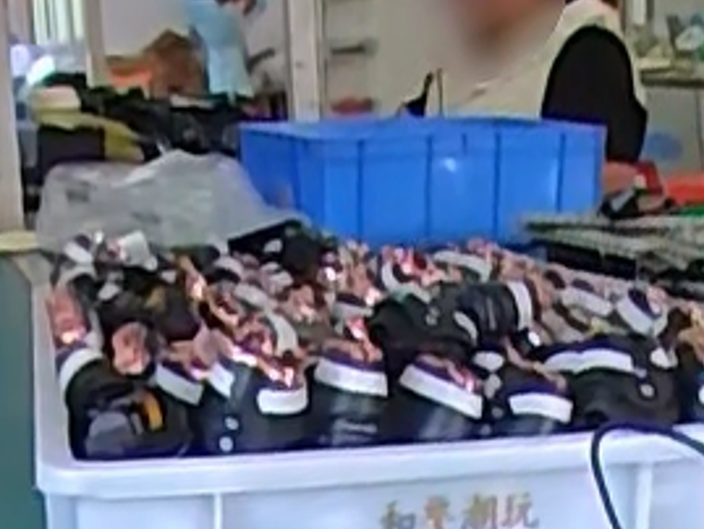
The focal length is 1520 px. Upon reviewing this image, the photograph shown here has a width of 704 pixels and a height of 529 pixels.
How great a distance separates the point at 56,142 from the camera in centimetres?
282.5

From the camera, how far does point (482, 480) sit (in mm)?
738

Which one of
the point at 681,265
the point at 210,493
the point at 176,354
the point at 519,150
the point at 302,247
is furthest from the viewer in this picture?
the point at 519,150

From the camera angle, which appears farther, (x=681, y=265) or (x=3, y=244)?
(x=3, y=244)

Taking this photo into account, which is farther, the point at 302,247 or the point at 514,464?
the point at 302,247

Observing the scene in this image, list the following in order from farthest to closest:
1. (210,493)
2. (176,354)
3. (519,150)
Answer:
(519,150)
(176,354)
(210,493)

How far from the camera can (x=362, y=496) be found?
0.724m

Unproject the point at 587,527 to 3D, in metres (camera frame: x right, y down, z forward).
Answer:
(0.119, 0.133, 0.757)

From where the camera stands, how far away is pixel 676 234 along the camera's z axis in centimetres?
156.5

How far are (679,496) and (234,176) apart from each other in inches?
56.82

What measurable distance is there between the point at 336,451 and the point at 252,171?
1.580m

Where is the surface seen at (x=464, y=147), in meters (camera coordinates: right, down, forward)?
(0.154, -0.159, 2.079)

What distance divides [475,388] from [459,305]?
0.246ft

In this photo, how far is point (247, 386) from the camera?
721 mm

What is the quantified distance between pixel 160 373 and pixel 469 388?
0.162 metres

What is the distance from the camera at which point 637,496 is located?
2.464ft

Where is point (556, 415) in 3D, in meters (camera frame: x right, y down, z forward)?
(0.103, 0.076, 0.758)

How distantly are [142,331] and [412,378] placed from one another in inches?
6.56

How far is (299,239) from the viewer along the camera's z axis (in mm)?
1225

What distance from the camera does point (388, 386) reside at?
29.13 inches

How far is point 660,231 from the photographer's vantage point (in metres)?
1.575

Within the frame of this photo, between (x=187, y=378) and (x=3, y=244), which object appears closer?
(x=187, y=378)

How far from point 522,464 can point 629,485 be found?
0.057 m
